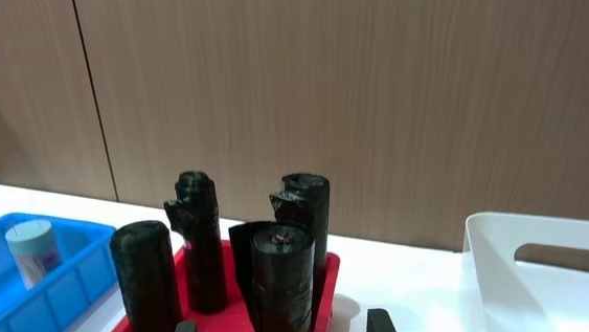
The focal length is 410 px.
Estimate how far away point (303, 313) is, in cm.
31.1
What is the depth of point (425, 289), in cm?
50.0
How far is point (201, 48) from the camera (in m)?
0.57
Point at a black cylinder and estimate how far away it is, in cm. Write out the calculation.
Pixel: (141, 250)
Endpoints: (124, 299), (177, 290)
Size in pixels = √((177 − 124)² + (299 − 290)²) = 54 px
Real size ≈ 4.1 cm
Distance = focal length × real size ÷ size in pixels = 410 × 4.1 ÷ 54 = 31.1 cm
